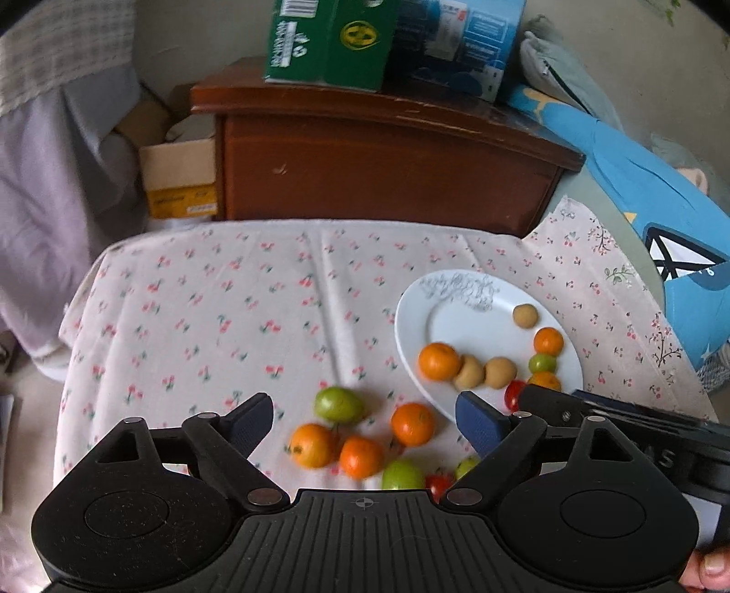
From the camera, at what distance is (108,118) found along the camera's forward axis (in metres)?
0.32

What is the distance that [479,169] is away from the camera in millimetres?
380

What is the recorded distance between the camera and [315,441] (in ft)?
0.66

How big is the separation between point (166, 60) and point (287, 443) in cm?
75.4

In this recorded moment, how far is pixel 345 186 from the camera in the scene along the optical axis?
37.1cm

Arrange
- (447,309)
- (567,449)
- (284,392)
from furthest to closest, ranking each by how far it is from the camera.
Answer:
(447,309), (284,392), (567,449)

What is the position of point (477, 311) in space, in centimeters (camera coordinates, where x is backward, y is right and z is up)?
(-34.3, 11.7, 0.4)

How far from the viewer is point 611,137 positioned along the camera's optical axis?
32.3cm

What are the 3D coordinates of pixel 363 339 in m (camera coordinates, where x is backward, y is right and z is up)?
(-0.295, -0.002, -0.021)

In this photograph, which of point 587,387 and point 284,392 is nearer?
point 284,392

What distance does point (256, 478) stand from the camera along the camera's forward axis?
0.07 meters

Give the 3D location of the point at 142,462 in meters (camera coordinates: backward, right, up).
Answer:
(-0.063, -0.054, -0.035)

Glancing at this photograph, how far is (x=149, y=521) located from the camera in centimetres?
4.6

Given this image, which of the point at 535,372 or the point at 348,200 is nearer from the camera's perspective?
the point at 535,372

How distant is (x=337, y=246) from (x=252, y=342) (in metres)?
0.16

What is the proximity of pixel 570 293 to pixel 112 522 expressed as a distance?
1.609ft

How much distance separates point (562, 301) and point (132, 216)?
0.66 m

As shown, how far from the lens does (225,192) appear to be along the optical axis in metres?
0.35

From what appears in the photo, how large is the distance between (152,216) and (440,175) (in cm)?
44.6

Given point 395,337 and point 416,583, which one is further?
point 395,337

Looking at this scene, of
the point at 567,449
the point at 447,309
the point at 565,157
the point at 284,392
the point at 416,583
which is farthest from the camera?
the point at 565,157

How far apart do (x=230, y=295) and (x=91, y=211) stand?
0.30m

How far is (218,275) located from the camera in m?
0.31
